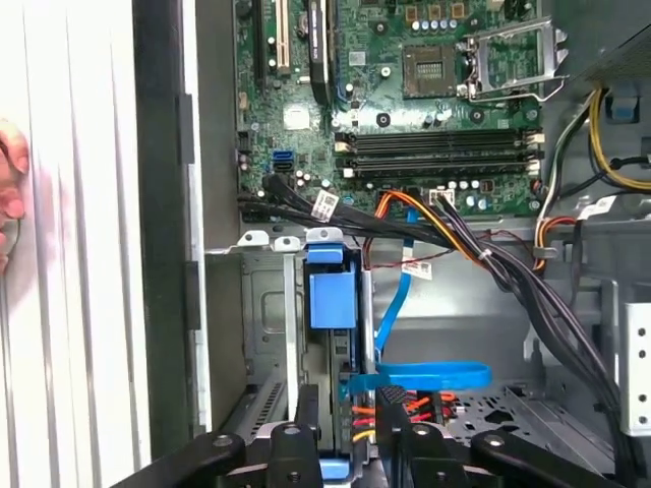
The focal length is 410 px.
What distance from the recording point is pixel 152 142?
179 mm

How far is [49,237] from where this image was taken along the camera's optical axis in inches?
14.46

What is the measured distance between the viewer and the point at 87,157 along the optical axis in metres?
0.36

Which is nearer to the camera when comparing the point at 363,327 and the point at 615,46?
the point at 363,327

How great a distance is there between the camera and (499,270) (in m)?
0.27

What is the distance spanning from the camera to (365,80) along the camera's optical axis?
329 mm

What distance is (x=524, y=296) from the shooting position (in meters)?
0.25

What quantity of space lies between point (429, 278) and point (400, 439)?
0.618 feet

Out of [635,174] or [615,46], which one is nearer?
[615,46]

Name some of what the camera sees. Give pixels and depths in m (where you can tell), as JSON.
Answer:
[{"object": "disk", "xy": [331, 295], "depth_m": 0.192}, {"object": "drive cage", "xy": [259, 325], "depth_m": 0.350}, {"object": "blue cable", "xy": [417, 377]}]

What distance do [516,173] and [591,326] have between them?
0.422ft

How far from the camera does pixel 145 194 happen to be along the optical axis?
179 millimetres

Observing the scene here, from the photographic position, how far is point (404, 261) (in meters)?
0.28

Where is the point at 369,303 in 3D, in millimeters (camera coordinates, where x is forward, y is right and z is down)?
(203, 23, 28)

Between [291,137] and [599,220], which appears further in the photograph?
[291,137]

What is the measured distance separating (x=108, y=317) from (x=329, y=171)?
24.0cm

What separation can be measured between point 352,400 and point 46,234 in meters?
0.33

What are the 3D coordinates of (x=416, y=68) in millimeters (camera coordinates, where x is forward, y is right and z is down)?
(325, 76, -146)
